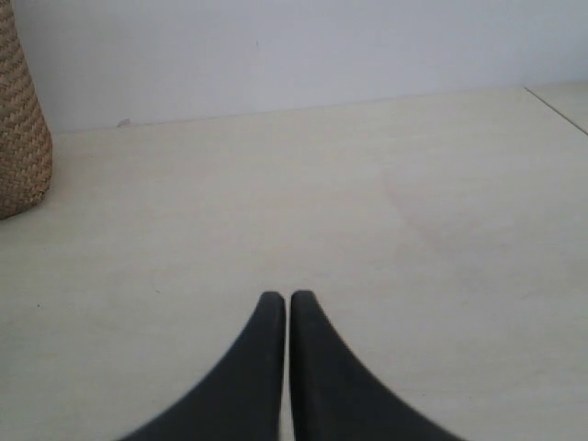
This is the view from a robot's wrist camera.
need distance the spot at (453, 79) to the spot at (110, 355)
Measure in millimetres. Roughly 581 millimeters.
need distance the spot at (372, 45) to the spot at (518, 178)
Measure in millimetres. Roughly 280 millimeters.
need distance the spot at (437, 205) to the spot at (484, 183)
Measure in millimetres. Roughly 66 millimeters.
